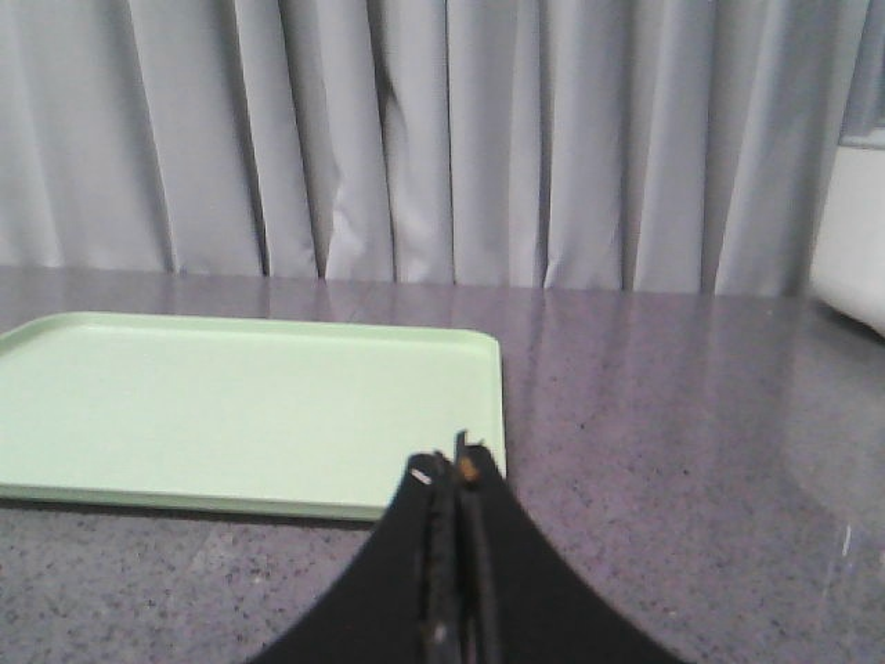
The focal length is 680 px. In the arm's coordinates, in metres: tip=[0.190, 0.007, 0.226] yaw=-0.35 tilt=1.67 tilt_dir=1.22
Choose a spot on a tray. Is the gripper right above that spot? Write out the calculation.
Tray: at (235, 410)
Where the gripper would land: below the picture
Error right in the picture ≈ -0.133 m
Error up in the picture ≈ 0.287 m
Picture right, in the arm's axes = (cos(yaw), sin(yaw)) = (cos(-0.35), sin(-0.35)) = (0.939, -0.343)
Picture up, in the arm's axes = (-sin(yaw), cos(yaw)) = (0.343, 0.939)
Move = error right × picture right + error up × picture up = -0.133 × (0.939, -0.343) + 0.287 × (0.343, 0.939) = (-0.026, 0.315) m
Goal = tip + move = (0.190, 0.007) + (-0.026, 0.315) = (0.164, 0.322) m
Length of the move = √((-0.026)² + 0.315²) = 0.316 m
Lined up (within 0.02 m)? 0.316 ≥ 0.02, so no
